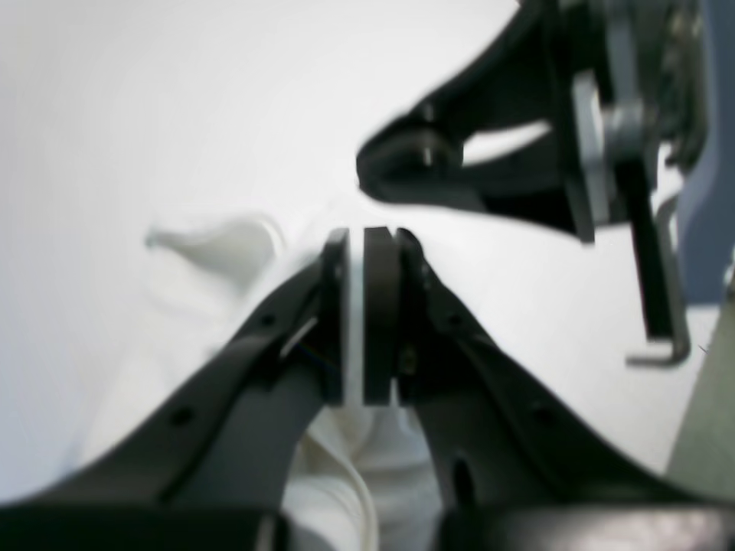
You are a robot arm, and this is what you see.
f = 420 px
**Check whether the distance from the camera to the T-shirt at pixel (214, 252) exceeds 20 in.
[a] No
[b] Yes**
a

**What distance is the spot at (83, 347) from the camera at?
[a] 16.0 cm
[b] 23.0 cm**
b

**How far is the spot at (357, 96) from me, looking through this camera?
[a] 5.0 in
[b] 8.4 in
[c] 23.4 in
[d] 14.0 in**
d

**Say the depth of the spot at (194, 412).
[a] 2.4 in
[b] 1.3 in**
a

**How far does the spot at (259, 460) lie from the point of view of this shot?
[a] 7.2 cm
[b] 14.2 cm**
a

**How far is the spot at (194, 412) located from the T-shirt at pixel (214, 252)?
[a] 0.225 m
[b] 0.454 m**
a

